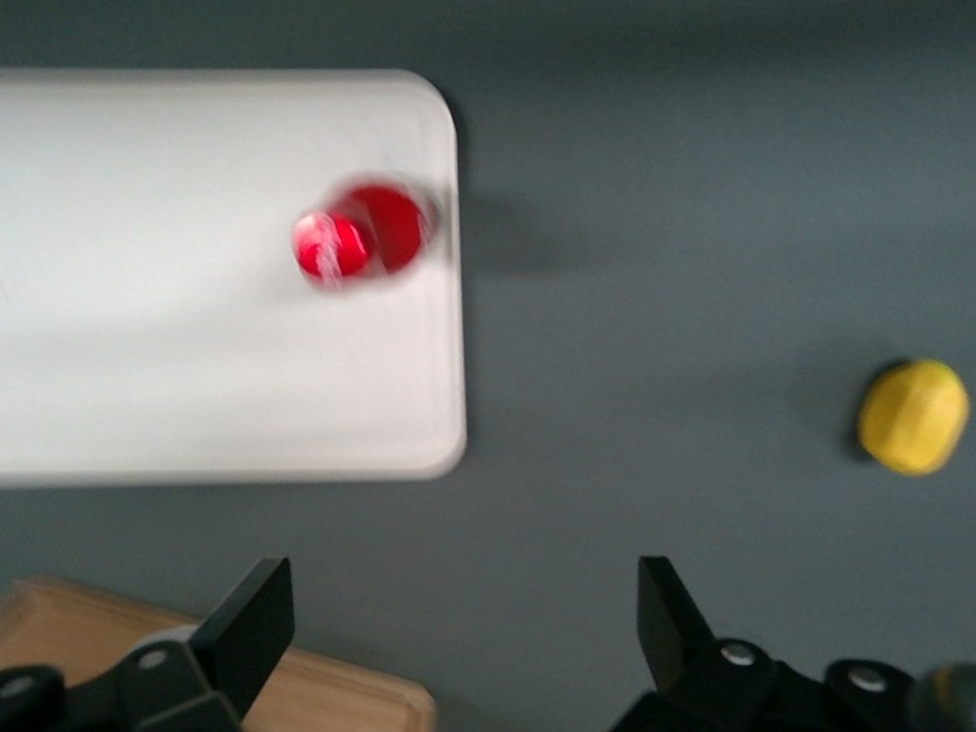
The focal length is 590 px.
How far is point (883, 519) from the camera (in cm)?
46.5
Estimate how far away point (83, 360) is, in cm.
40.3
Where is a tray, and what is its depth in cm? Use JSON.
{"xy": [183, 305], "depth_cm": 39.4}
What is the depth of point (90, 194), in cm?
37.0
